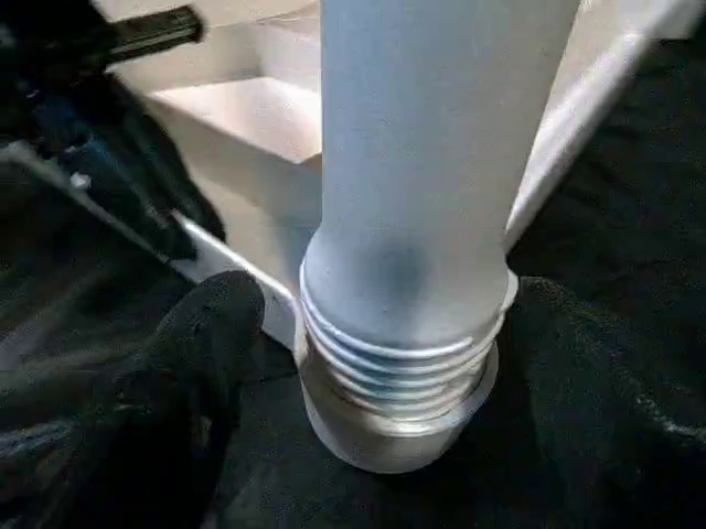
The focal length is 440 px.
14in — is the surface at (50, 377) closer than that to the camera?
Yes
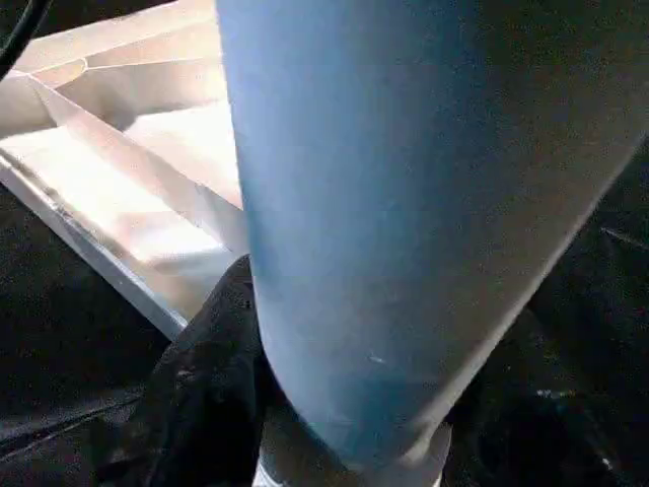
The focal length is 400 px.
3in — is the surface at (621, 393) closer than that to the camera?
No
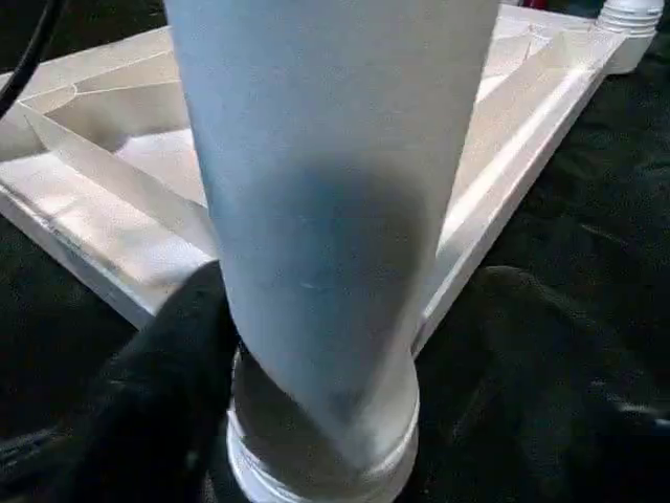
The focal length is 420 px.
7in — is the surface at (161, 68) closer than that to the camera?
No
